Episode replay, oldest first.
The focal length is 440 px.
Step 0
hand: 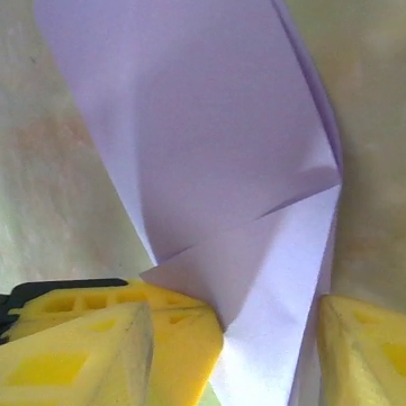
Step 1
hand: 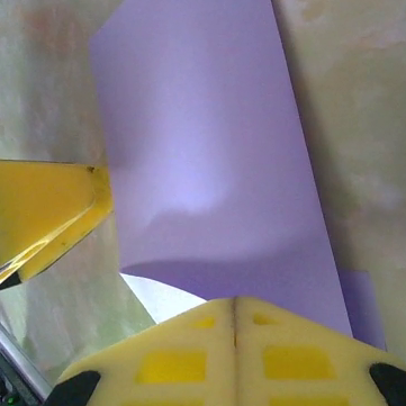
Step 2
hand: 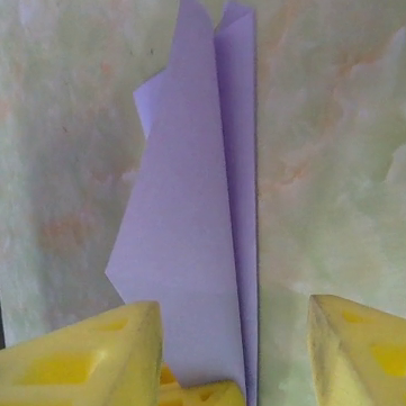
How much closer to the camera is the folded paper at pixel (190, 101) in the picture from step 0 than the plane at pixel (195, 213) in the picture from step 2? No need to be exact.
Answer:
0.05m
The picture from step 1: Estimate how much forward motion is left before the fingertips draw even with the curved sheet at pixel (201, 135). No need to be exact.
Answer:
0.06m
